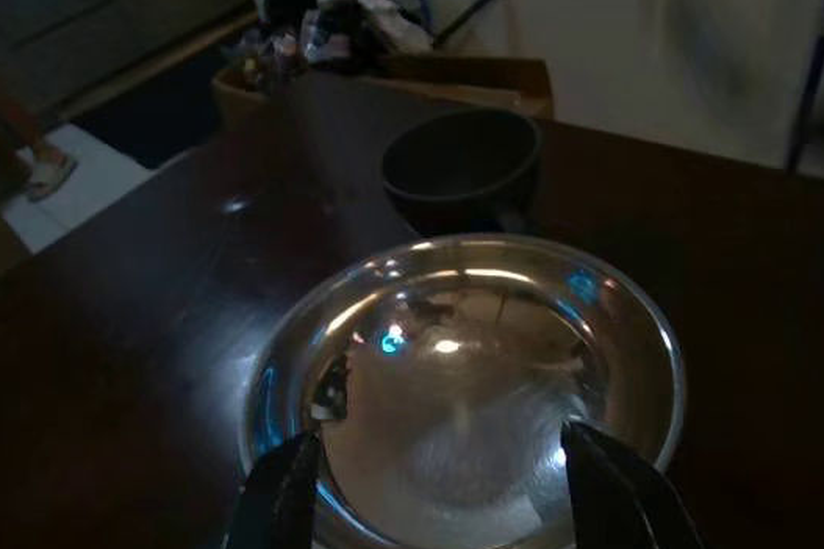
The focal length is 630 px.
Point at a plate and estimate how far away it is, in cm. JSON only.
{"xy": [440, 360], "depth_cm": 27.6}
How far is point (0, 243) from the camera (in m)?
0.91
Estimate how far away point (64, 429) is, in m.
0.37
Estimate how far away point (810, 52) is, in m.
0.98
